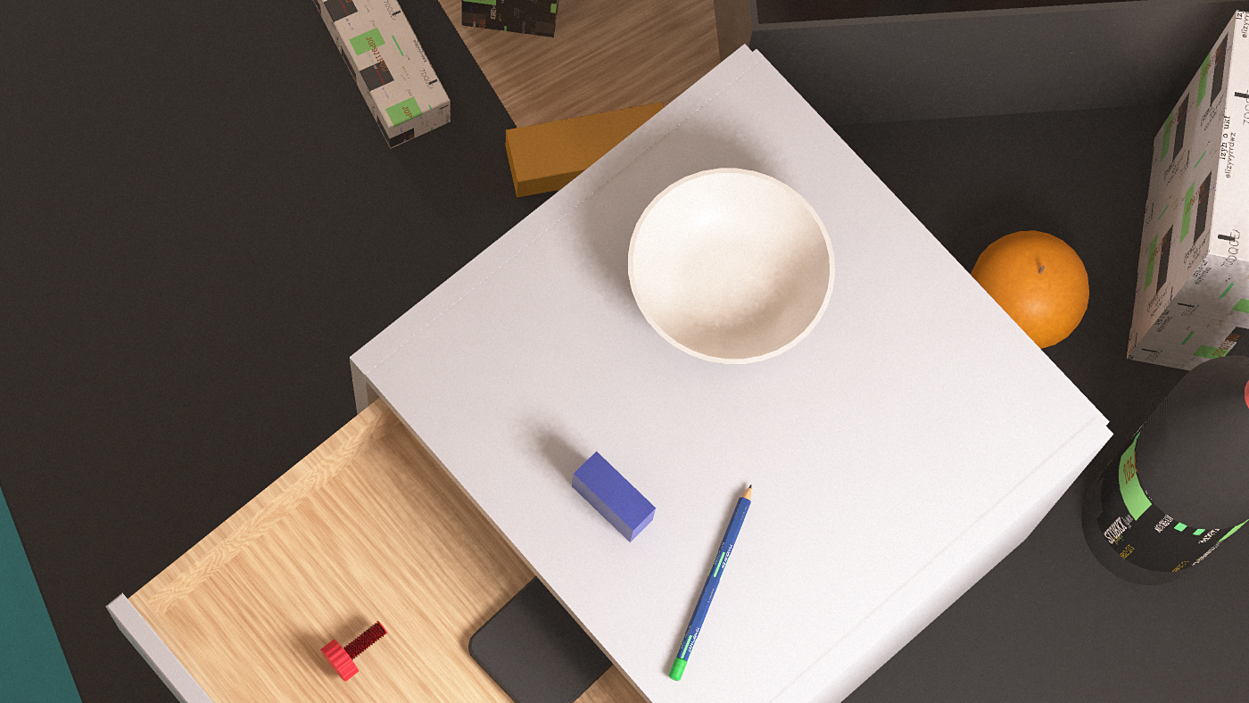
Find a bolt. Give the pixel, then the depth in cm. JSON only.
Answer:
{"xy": [351, 650], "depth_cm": 155.6}

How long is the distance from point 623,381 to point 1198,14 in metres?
0.49

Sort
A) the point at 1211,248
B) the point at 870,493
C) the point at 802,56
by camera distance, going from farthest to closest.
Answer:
the point at 802,56 → the point at 1211,248 → the point at 870,493

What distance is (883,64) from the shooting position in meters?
1.79

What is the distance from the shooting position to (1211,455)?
5.118ft

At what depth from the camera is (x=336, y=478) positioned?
5.256ft

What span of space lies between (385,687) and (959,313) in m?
0.40

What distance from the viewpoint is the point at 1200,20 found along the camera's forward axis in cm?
176.7

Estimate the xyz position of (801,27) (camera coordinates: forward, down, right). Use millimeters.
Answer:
(1718, -208, 114)

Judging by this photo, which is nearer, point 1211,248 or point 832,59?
point 1211,248

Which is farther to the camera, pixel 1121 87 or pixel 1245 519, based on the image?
pixel 1121 87

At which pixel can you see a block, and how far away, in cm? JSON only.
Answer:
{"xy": [567, 146], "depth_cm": 183.4}

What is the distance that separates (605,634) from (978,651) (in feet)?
1.21

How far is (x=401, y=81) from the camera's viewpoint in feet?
6.01

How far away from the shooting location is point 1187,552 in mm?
1705

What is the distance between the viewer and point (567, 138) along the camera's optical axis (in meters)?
1.83

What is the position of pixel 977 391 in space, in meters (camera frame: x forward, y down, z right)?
(1.559, 0.023, 0.206)

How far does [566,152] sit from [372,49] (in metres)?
0.15

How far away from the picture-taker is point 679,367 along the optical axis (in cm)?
155.3
